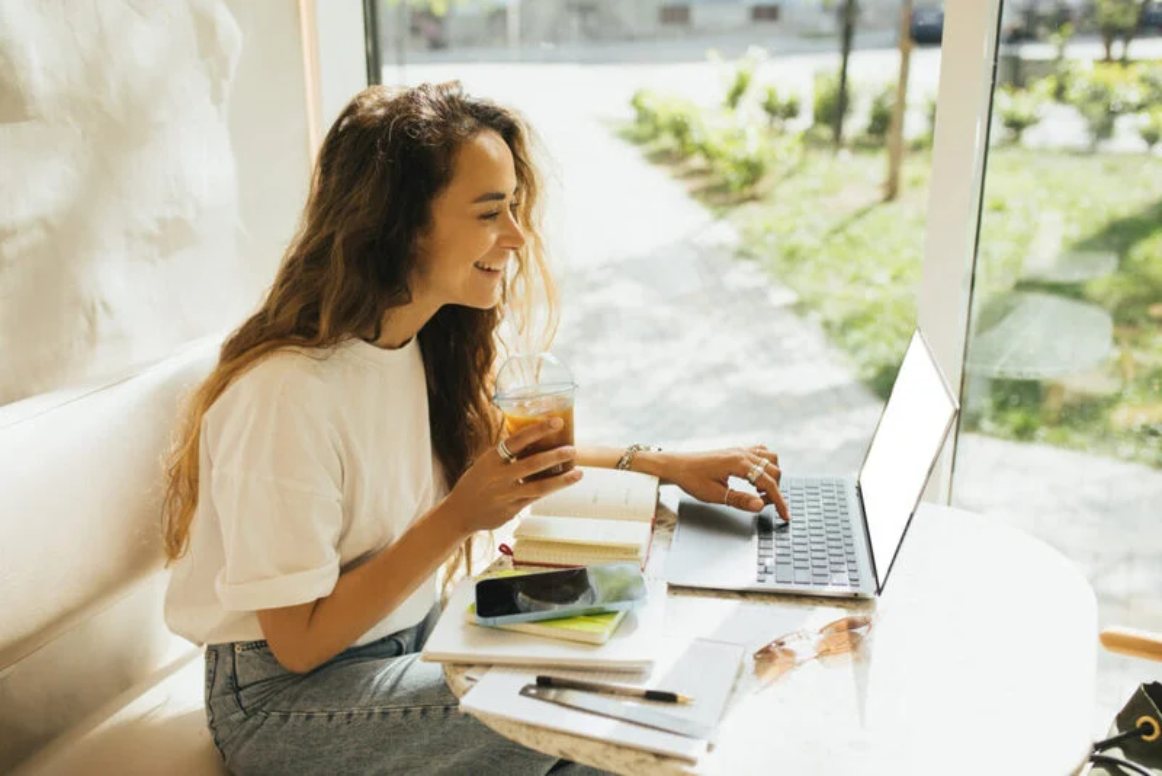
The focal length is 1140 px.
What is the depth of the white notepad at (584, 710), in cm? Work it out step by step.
Edge pixels: (472, 685), (715, 733)
True size parallel to the image plane: about 25.8 cm
Apparent size = sqrt((715 - 472)^2 + (733 - 685)^2) = 248 px
Distance = focal length * true size / apparent size = 1140 * 25.8 / 248 = 118.6 cm
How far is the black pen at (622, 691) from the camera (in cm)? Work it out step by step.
Edge pixels: (535, 680), (690, 699)
True size parallel to the image plane: about 16.2 cm
Apparent size = sqrt((690 - 535)^2 + (699 - 680)^2) = 156 px
Distance = focal length * true size / apparent size = 1140 * 16.2 / 156 = 118.4 cm
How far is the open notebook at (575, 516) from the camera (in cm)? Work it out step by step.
Edge pixels: (517, 523), (654, 523)
True size parallel to the image plane: about 18.6 cm
Apparent size = 654 - 517 = 137 px
Distance = focal length * true size / apparent size = 1140 * 18.6 / 137 = 154.8 cm
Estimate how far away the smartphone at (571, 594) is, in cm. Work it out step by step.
Edge pixels: (474, 603), (646, 584)
True size parallel to the image plane: about 20.3 cm
Apparent size = sqrt((646 - 474)^2 + (603 - 584)^2) = 173 px
Distance = focal length * true size / apparent size = 1140 * 20.3 / 173 = 133.8 cm
